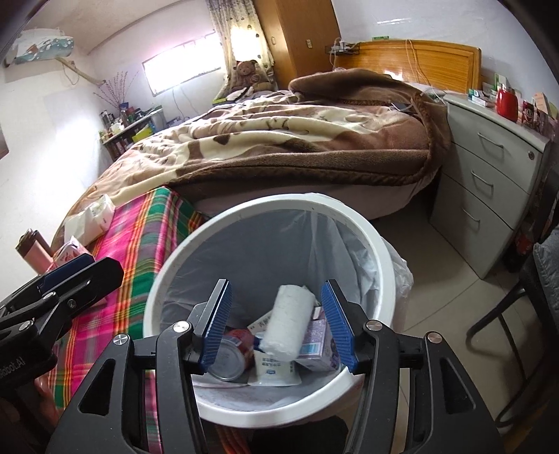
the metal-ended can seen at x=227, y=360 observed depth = 20.2 centimetres
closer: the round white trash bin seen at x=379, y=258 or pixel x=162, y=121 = The round white trash bin seen at x=379, y=258
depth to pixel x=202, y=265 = 26.3 centimetres
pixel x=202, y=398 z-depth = 11.6 centimetres
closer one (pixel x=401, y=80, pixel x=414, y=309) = Pixel x=414, y=309
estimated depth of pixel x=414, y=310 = 56.2 centimetres
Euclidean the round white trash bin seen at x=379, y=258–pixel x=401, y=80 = 139.3 centimetres
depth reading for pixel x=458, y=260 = 62.1 centimetres
